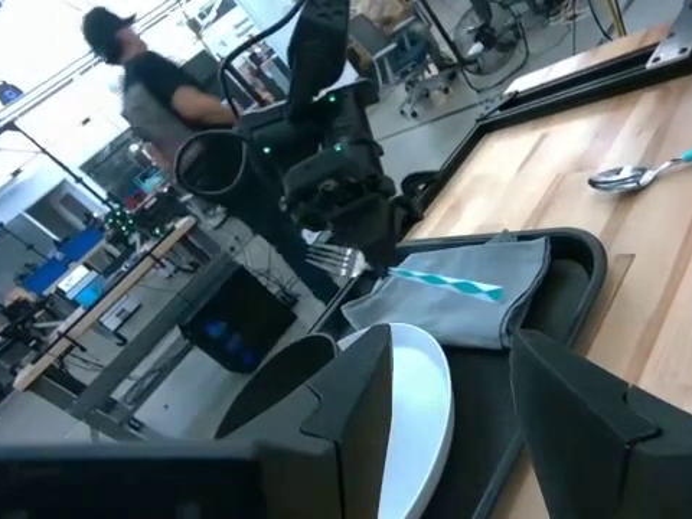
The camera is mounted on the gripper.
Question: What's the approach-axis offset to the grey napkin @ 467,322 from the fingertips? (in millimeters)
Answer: 282 millimeters

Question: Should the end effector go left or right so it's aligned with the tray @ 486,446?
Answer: Right

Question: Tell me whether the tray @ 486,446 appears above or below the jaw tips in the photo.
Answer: Below

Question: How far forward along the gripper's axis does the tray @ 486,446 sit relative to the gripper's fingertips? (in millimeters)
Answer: 177 millimeters

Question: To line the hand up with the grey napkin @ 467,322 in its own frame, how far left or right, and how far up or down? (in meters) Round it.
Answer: 0.04 meters to the right / 0.14 meters down

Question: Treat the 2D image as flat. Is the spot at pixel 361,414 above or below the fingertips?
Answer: Below

